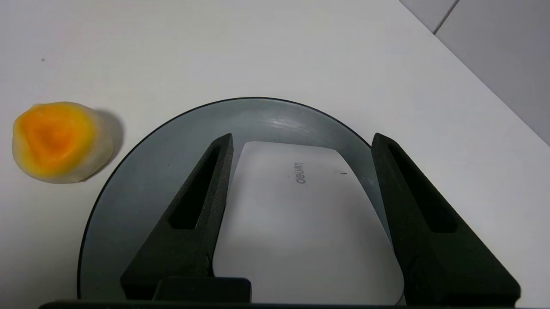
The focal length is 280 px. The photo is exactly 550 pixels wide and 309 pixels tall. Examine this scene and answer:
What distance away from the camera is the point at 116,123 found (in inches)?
9.77

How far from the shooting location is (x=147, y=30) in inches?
11.80

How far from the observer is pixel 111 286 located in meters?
0.181

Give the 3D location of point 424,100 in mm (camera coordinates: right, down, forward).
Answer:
(160, -62, 302)

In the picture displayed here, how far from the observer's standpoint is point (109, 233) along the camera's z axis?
0.191 m

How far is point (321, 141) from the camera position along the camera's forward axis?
0.244 meters

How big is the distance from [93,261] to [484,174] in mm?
338

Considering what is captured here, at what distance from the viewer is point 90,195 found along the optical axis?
22.0 cm

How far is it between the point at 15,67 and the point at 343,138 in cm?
30.8

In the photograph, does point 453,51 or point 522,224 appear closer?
point 522,224

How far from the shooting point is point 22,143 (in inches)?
7.68

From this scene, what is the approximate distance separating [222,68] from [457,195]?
10.28 inches

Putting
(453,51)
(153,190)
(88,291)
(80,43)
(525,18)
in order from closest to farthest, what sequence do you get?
(88,291) → (153,190) → (525,18) → (80,43) → (453,51)

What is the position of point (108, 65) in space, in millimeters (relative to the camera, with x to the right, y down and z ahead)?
(-167, -91, 273)

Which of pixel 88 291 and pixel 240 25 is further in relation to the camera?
pixel 240 25

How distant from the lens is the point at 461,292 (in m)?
0.071

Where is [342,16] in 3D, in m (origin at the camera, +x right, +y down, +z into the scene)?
(0.080, -0.175, 0.345)

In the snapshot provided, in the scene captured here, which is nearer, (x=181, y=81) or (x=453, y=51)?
(x=181, y=81)

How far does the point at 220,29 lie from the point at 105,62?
0.404 feet

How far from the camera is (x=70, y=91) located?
0.839 ft

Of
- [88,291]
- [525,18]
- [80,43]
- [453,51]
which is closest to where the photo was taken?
[88,291]

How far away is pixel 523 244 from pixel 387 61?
0.728 feet

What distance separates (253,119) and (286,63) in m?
0.096
